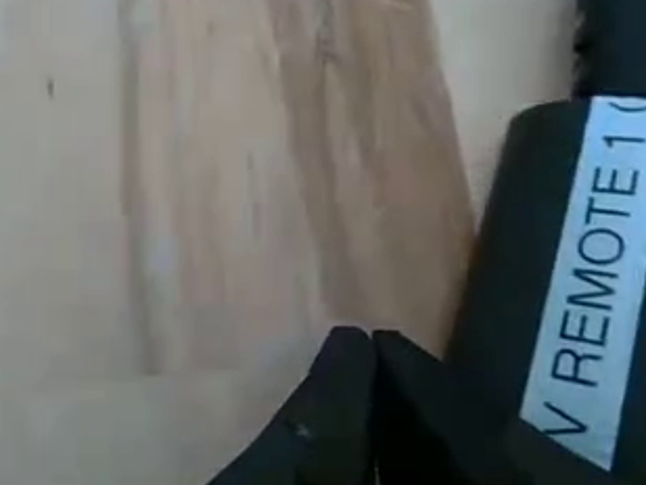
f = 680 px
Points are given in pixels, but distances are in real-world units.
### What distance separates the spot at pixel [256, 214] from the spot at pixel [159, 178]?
0.016 m.

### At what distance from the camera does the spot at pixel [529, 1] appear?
0.124 m.

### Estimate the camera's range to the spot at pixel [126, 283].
0.104 m.

